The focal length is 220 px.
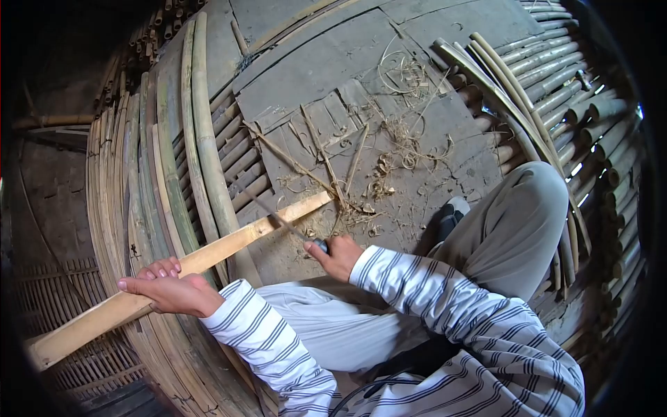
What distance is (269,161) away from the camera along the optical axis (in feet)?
2.425

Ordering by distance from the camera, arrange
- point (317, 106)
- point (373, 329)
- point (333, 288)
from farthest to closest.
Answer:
point (317, 106), point (333, 288), point (373, 329)

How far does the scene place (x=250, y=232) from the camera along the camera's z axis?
391mm

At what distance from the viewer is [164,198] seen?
89.2 cm

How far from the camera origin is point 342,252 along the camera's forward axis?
1.226 ft

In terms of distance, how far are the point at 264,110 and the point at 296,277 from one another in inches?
24.71

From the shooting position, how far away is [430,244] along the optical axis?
53.5cm

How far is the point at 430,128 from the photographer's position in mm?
538

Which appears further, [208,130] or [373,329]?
[208,130]

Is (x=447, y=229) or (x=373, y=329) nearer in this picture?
(x=373, y=329)

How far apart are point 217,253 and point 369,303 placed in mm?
352

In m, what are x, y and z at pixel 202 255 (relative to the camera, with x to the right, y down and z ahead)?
(-0.199, 0.075, 0.298)

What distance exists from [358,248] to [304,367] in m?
0.243

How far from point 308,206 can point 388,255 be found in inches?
10.45

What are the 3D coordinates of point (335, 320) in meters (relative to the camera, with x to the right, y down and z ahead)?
(0.017, 0.200, 0.350)

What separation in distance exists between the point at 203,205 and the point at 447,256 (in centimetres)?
83.8

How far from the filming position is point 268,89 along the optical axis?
28.31 inches

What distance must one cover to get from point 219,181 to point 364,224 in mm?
554

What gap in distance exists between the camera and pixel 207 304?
0.238 metres

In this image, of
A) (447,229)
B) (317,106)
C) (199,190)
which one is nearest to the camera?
(447,229)

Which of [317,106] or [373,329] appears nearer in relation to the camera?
[373,329]

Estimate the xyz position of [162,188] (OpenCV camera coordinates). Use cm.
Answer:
(-87.5, -10.8, 89.9)

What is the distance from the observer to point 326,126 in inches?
26.09
